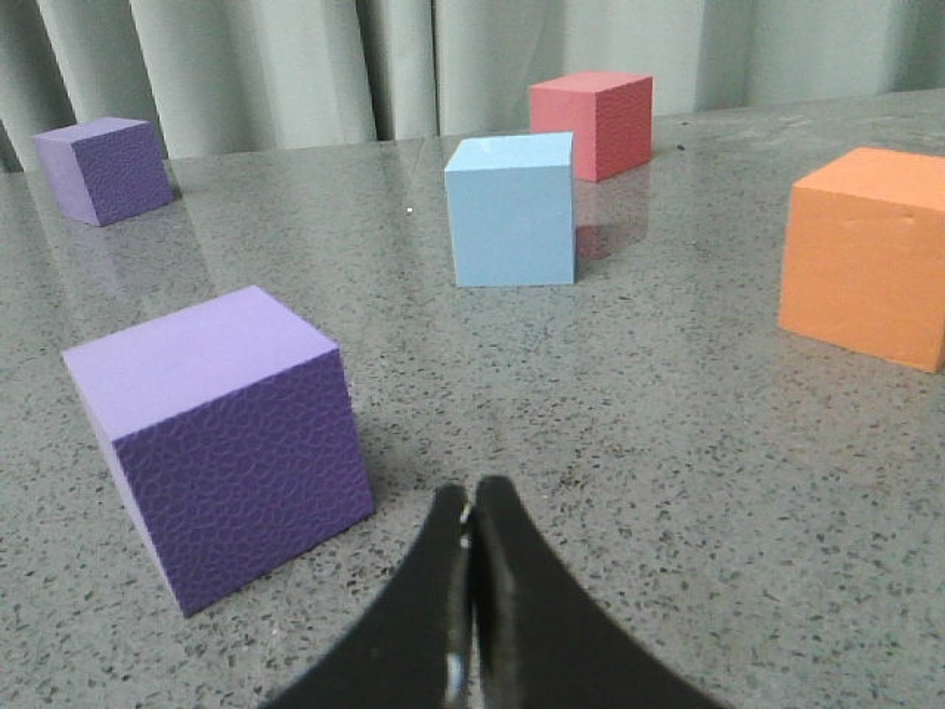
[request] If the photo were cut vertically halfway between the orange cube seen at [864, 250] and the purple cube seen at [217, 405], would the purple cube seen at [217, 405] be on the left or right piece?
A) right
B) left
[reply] B)
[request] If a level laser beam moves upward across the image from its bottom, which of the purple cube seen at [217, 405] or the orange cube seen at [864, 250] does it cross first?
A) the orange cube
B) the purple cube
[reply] B)
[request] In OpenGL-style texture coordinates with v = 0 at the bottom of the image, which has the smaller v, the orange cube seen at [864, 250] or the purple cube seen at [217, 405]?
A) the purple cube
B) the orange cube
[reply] A)
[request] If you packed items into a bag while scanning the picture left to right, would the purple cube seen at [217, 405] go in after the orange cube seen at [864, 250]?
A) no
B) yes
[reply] A)
